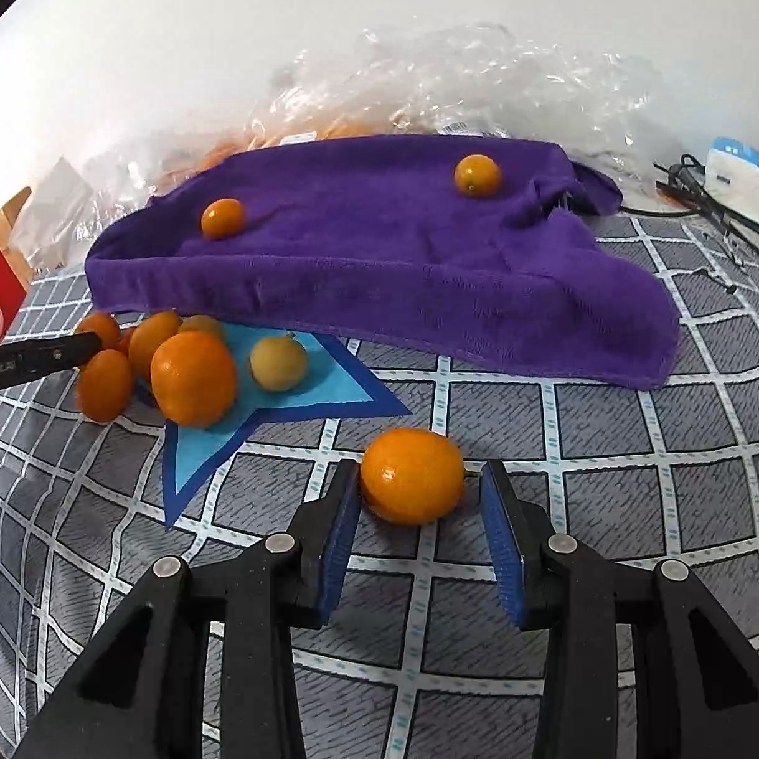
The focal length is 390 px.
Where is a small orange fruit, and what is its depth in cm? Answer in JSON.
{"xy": [411, 471], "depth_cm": 10.6}
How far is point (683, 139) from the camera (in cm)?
33.4
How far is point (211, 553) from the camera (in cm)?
11.3
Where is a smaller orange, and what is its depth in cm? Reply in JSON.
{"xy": [477, 172], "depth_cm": 23.8}
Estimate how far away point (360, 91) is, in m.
0.338
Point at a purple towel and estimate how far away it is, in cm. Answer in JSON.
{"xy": [363, 240], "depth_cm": 22.5}
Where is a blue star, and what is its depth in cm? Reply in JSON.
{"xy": [339, 386], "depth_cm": 16.0}
